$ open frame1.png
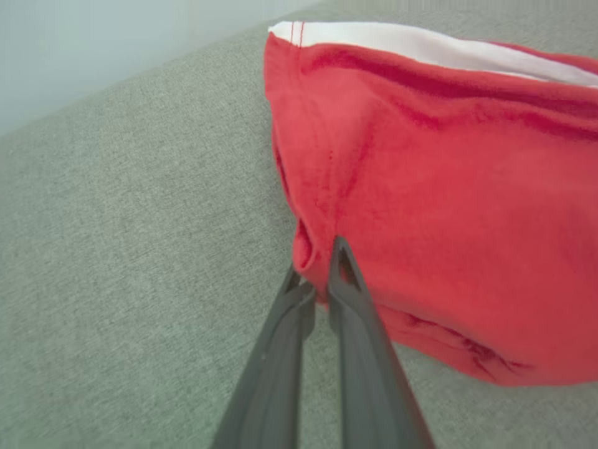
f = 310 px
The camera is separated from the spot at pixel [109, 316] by 6 inches.
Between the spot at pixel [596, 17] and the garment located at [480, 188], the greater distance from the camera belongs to the spot at pixel [596, 17].
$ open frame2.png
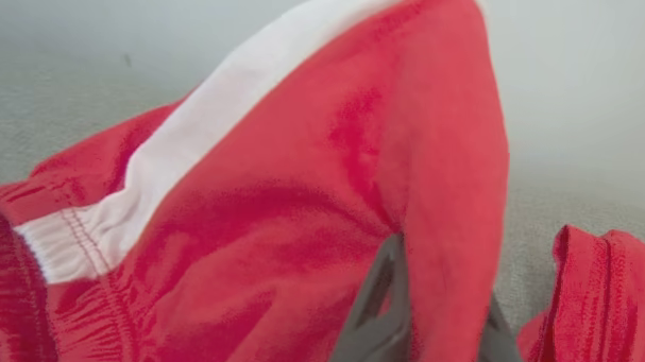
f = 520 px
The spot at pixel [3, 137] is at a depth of 11 inches.
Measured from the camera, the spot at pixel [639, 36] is 14 inches away.
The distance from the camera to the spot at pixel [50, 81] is 12 inches.
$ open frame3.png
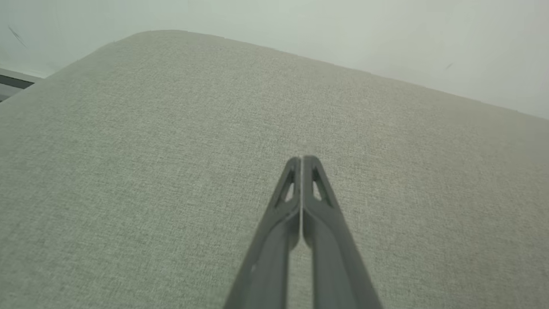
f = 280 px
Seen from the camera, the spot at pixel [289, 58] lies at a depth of 17 inches.
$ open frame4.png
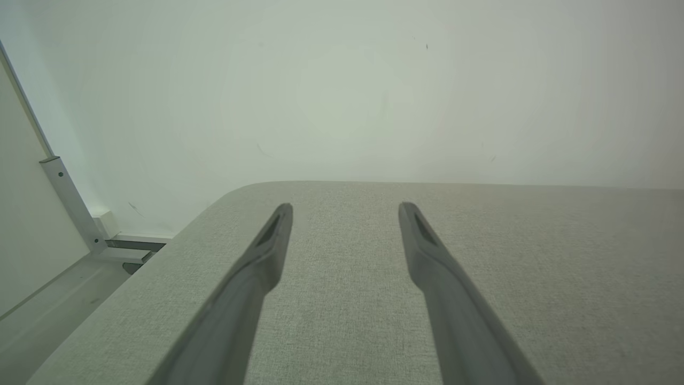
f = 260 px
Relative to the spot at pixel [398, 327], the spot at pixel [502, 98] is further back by 13 inches.
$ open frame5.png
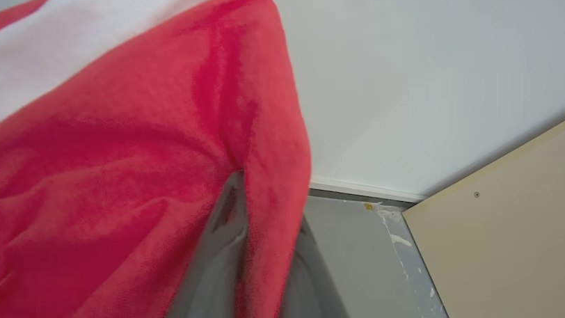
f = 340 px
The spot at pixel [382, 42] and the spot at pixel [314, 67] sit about 4 inches from each other.
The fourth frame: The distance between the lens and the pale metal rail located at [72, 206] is 30 inches.
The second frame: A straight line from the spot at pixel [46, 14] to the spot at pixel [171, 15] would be 4 inches long.
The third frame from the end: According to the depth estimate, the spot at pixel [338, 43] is 24 inches from the camera.
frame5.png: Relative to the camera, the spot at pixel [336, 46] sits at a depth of 17 inches.
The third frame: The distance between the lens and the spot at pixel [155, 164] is 9 inches.
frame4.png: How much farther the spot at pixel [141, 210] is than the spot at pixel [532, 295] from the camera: 23 inches.
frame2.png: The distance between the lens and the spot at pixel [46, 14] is 19 inches.
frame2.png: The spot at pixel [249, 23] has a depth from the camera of 17 inches.
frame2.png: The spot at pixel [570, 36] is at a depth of 14 inches.
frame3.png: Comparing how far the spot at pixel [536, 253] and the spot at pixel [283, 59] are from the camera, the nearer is the spot at pixel [536, 253].
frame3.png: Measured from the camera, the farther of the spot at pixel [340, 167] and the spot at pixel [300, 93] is the spot at pixel [300, 93].
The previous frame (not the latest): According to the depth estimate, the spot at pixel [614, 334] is 8 inches from the camera.
